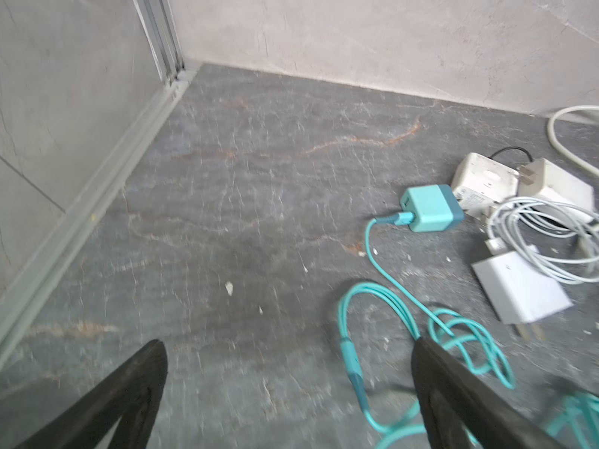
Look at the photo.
Euclidean distance the spot at pixel column 471, row 206 to the teal plug at column 431, row 207: 6.2 cm.
farther object (the spot at pixel column 52, row 134 | the spot at pixel column 298, row 304): The spot at pixel column 52, row 134.
the teal plug at column 431, row 207 observed depth: 25.7 cm.
the spot at pixel column 471, row 206 vs the spot at pixel column 500, row 417 farther: The spot at pixel column 471, row 206.
further back: the spot at pixel column 286, row 20 or the spot at pixel column 374, row 378: The spot at pixel column 286, row 20.
depth at the spot at pixel column 355, row 97: 37.5 cm.
